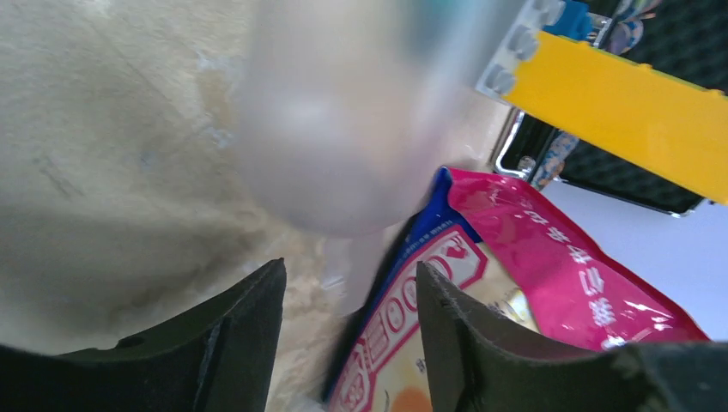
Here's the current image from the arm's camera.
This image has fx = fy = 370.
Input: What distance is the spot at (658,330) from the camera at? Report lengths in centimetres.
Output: 19.9 centimetres
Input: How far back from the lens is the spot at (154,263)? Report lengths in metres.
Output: 0.119 metres
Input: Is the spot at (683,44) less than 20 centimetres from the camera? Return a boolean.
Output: False
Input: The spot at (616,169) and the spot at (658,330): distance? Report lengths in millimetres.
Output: 444 millimetres
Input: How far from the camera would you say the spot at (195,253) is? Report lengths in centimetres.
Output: 13.0 centimetres
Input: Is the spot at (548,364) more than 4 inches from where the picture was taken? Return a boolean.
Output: False
